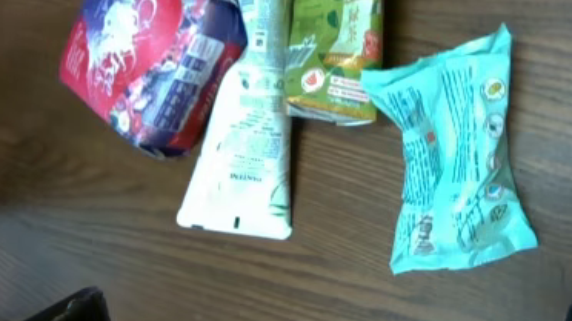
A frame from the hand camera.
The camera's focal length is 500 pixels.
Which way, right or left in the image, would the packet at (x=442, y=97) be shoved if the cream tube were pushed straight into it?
right
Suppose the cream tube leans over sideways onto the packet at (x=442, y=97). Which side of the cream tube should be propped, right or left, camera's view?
right
